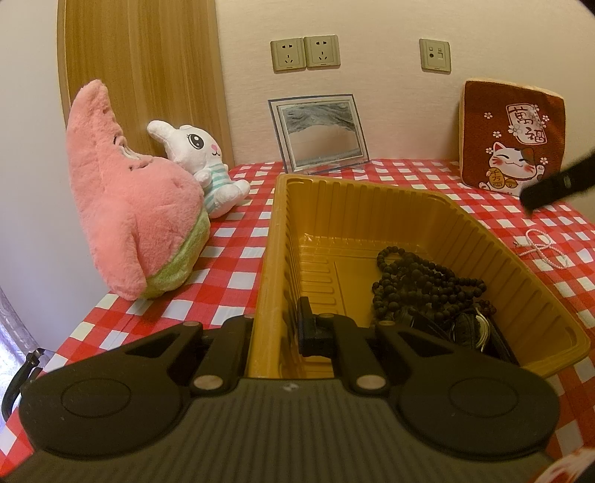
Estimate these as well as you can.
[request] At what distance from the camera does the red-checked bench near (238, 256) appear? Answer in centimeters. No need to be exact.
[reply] 33 centimeters.
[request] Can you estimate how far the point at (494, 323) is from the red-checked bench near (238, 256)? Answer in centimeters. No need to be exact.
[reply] 28 centimeters.
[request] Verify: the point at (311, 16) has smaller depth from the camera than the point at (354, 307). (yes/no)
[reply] No.
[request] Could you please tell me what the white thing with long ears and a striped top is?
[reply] A plush bunny toy
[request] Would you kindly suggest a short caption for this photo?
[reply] Yellow bin on a checkered tablecloth
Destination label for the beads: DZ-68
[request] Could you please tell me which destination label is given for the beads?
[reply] DZ-68
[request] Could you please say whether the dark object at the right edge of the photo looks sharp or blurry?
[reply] Blurry
